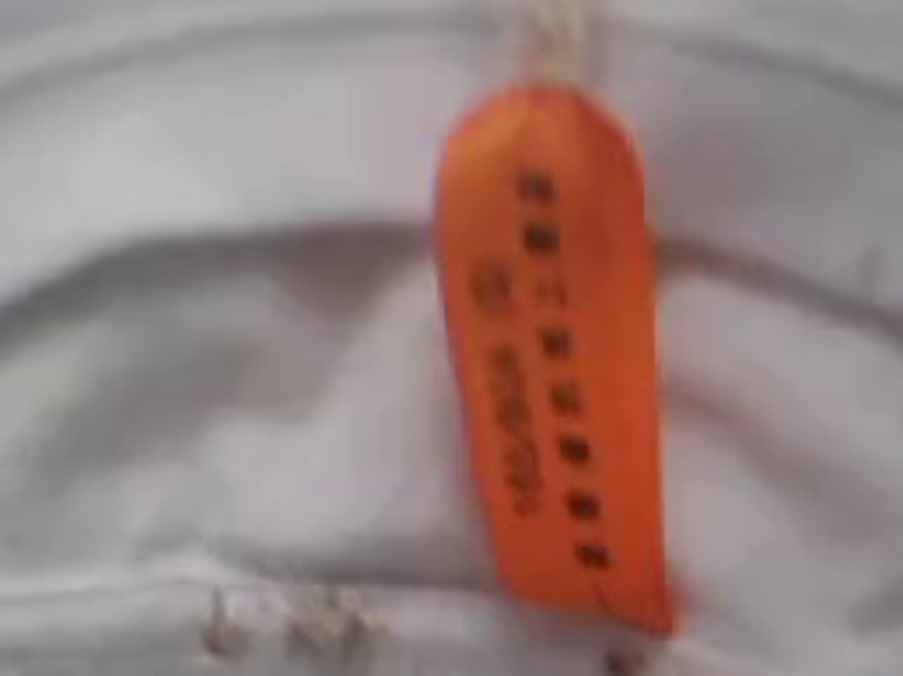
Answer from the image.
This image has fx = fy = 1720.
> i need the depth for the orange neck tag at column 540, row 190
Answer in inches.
5.3
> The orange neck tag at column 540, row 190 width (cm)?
1.8
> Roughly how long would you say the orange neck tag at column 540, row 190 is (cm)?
4.5
